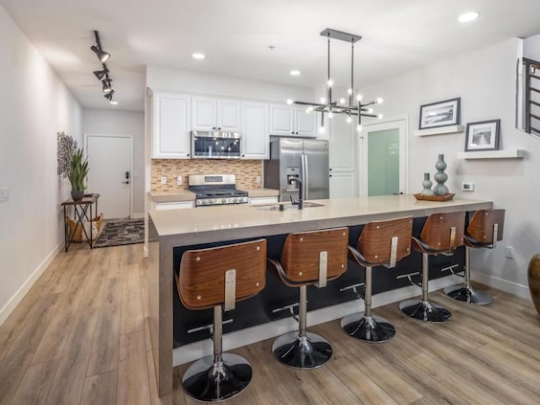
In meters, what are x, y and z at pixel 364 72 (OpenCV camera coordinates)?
(1.33, -1.83, 4.45)

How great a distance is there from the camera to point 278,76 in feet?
15.6

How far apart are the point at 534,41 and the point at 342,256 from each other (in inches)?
134

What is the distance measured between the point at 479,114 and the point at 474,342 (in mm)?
2547

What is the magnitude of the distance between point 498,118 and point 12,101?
4.91 meters

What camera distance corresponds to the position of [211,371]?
200 centimetres

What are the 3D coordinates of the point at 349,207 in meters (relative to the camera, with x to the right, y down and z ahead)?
(0.72, 0.04, 2.83)

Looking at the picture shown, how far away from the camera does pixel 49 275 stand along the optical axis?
4.01 meters

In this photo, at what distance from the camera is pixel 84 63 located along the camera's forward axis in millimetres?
4448

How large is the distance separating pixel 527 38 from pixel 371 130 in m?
2.18

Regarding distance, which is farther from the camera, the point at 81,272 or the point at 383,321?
the point at 81,272

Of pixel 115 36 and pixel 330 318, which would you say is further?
pixel 115 36

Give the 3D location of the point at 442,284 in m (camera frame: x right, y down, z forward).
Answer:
(1.91, 0.91, 3.45)

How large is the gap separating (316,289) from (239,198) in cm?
221

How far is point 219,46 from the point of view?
11.9ft

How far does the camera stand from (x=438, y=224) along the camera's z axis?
8.59ft

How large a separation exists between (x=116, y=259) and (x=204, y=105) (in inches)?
100

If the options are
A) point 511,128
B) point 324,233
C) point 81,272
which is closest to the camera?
point 324,233

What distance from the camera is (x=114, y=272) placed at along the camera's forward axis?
413 centimetres

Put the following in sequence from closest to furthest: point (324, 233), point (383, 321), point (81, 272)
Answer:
point (324, 233) → point (383, 321) → point (81, 272)

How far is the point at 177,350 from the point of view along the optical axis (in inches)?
85.4

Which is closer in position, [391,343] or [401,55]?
[391,343]

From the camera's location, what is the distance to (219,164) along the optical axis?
521cm
